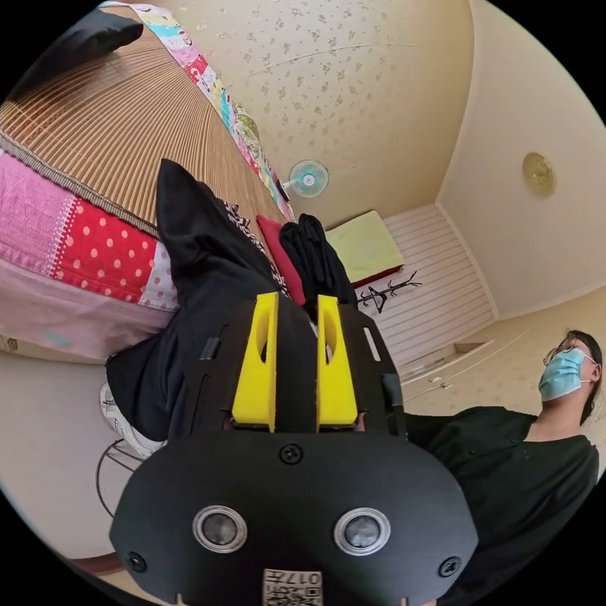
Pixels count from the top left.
Q: Distance of the spot at (377, 156) from the lens? (Unit: feet) A rough figure will do.
A: It's roughly 7 feet from the lens.
Q: how far away is the spot at (361, 156) from the camera in this shot
(Unit: feet) A rough figure will do.
A: Depth: 7 feet.
Q: Give the 3D distance separating the spot at (421, 313) and the spot at (426, 167). (Unit: feet) A rough figure will do.
A: ~8 feet
Q: For this image, determine the depth of the spot at (426, 167). (Unit: feet) A rough figure will do.
A: About 8 feet.
